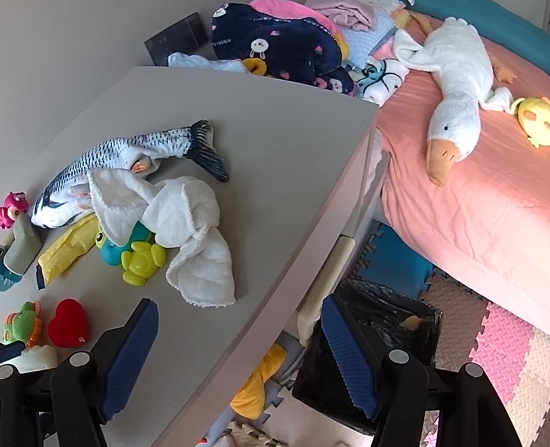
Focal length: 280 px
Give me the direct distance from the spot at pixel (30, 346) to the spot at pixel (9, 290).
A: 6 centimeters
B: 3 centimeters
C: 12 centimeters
C: 12 centimeters
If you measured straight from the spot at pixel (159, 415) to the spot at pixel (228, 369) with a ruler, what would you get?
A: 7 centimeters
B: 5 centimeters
A: 7 centimeters
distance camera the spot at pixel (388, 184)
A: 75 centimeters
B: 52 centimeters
A: 75 centimeters
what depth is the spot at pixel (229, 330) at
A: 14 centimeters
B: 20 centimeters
B: 20 centimeters
